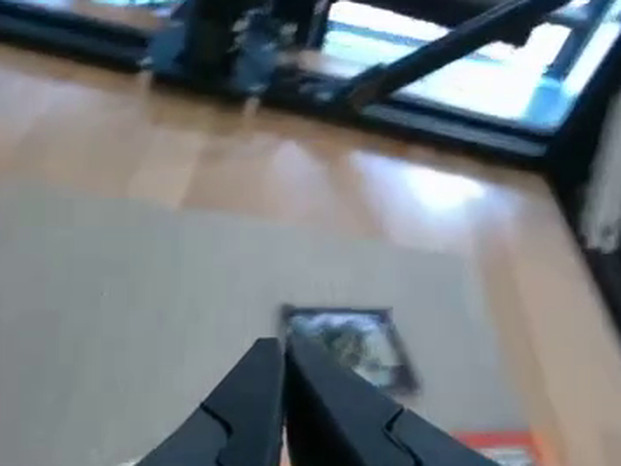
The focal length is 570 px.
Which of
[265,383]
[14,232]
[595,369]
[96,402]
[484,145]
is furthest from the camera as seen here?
[484,145]

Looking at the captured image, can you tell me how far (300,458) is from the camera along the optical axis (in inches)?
3.62

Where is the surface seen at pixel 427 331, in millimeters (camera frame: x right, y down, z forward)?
(74, 65, 381)

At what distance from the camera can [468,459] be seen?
0.064 metres

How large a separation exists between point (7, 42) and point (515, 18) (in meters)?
0.472

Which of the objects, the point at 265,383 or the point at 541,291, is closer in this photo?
the point at 265,383

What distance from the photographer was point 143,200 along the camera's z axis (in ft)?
1.324

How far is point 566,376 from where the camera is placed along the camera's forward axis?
38.6cm

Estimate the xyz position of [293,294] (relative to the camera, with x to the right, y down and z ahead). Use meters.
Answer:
(-0.013, 0.041, 0.372)

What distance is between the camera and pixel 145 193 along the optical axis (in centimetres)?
41.2

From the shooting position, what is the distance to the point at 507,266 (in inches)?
18.34

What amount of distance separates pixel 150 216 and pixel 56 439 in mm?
183

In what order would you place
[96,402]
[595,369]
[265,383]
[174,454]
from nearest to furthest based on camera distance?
[174,454]
[265,383]
[96,402]
[595,369]

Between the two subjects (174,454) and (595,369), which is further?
(595,369)

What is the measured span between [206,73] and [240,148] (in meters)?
0.099

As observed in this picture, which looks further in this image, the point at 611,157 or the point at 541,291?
the point at 611,157

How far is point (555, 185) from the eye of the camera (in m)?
0.592

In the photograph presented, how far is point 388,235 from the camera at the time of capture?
45.3 cm

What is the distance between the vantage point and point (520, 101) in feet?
2.124

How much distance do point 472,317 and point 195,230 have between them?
0.200m

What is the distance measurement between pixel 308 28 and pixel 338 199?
0.471 metres

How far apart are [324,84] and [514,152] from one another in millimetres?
196

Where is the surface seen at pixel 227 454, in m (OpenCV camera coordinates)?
(-0.009, 0.025, 0.061)
